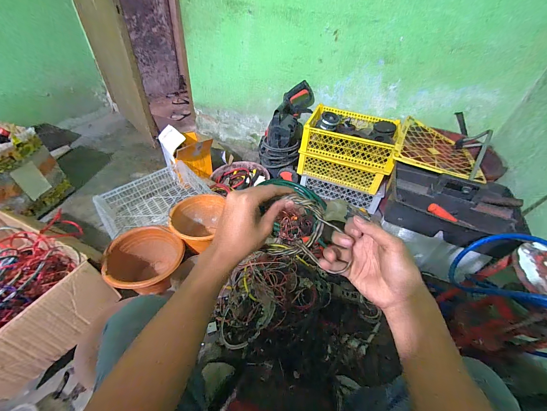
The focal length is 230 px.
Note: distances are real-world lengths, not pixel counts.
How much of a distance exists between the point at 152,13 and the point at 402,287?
2.461 meters

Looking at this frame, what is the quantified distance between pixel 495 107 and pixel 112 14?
171.0 centimetres

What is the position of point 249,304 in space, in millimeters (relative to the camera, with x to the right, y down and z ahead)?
(-80, 329, 769)

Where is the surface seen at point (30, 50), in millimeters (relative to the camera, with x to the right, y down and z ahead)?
(-1406, -895, 1347)

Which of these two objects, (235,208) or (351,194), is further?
(351,194)

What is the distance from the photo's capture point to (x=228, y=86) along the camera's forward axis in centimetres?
139.1

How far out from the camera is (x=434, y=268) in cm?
92.2

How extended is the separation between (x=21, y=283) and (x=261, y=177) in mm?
982

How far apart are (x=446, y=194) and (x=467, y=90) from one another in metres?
0.561

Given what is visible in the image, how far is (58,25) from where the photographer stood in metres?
1.394

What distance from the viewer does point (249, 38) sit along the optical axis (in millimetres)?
1198

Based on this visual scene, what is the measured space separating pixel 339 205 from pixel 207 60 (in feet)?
3.640

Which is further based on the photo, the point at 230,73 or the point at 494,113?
the point at 230,73

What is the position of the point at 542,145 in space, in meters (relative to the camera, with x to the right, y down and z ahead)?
(0.898, -0.198, 0.774)

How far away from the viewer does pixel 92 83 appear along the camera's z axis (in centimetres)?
160.4

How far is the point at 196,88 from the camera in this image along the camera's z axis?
144.5cm

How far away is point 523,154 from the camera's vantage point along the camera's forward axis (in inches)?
32.66

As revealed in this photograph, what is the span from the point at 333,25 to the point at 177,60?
1.726 meters

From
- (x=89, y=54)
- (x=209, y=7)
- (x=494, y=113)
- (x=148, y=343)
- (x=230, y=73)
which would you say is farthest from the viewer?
(x=89, y=54)

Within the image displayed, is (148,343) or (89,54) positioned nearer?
(148,343)

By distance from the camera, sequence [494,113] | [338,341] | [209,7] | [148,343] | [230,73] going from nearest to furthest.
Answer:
[148,343]
[338,341]
[494,113]
[209,7]
[230,73]

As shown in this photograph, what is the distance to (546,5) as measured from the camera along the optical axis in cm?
75.5

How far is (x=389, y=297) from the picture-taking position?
28.9 centimetres
